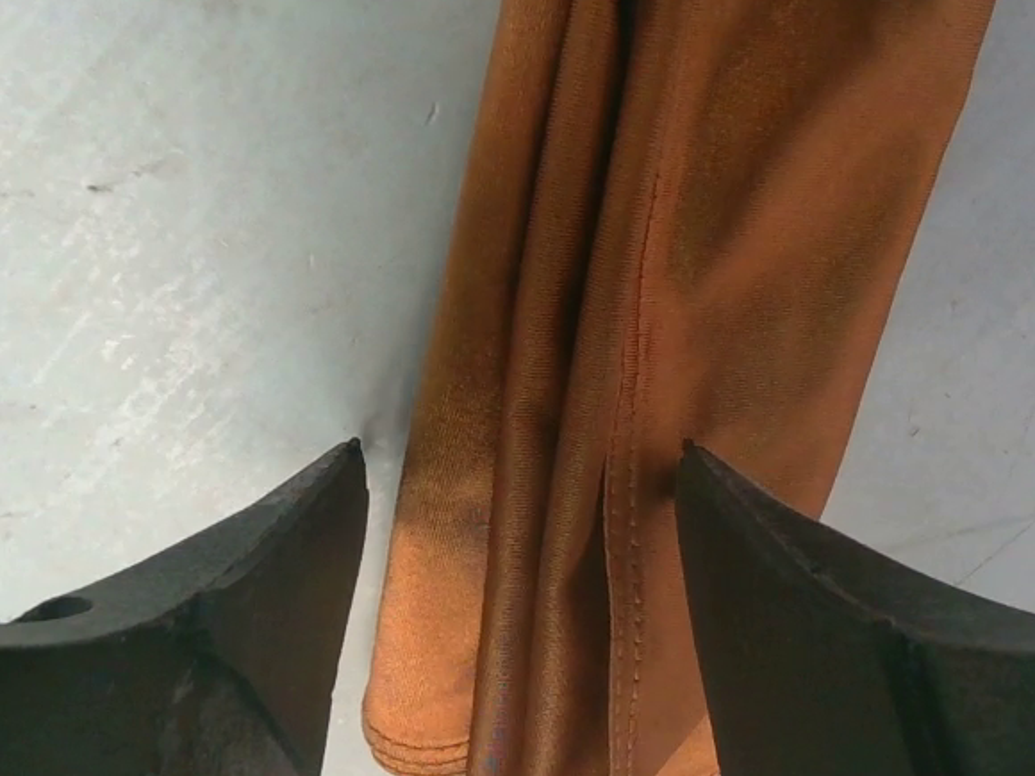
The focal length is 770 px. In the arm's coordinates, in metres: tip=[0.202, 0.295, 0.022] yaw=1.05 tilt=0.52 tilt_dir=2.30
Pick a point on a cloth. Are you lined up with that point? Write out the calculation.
Cloth: at (728, 79)
Where the gripper would land: (519, 460)
Gap right in the picture ≈ 0.038 m
Gap up in the picture ≈ 0.069 m
Picture right, in the arm's axes = (cos(yaw), sin(yaw)) = (cos(1.05), sin(1.05)) = (0.498, 0.867)
Picture up, in the arm's axes = (-sin(yaw), cos(yaw)) = (-0.867, 0.498)
Move = gap right · picture right + gap up · picture up = 0.038 · (0.498, 0.867) + 0.069 · (-0.867, 0.498) = (-0.041, 0.067) m
New position = tip + move = (0.202, 0.295) + (-0.041, 0.067) = (0.161, 0.362) m
Distance to move = √((-0.041)² + 0.067²) = 0.079 m
Lined up (within 0.02 m)? 0.079 ≥ 0.02, so no
